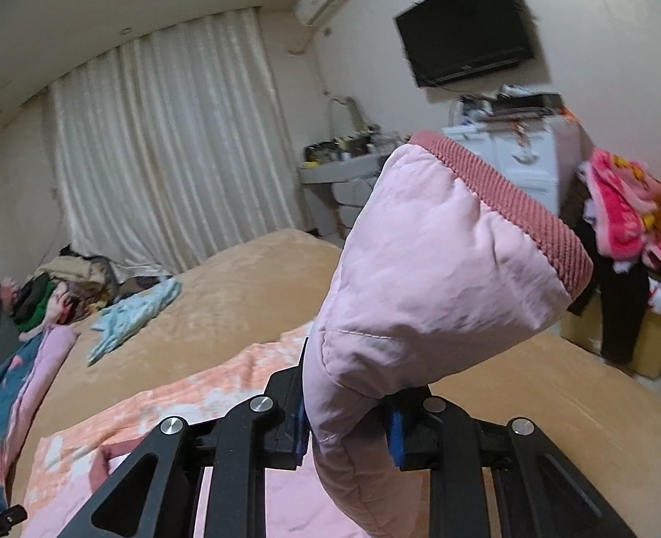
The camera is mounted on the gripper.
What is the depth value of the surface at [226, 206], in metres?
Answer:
2.55 m
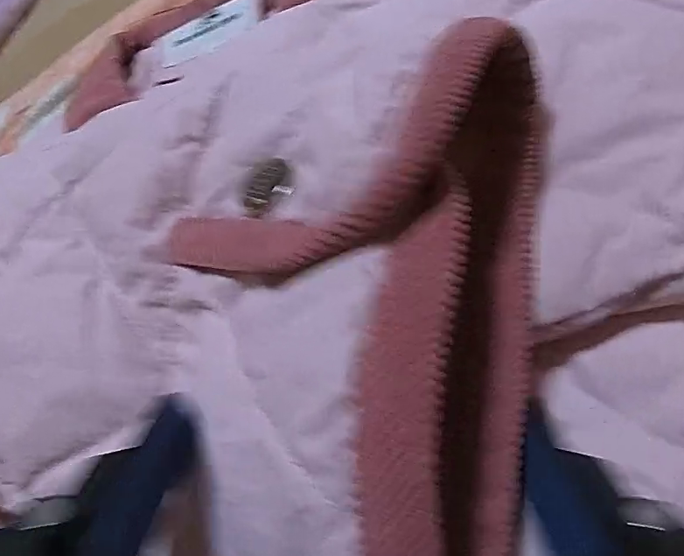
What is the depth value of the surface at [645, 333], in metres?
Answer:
0.11 m
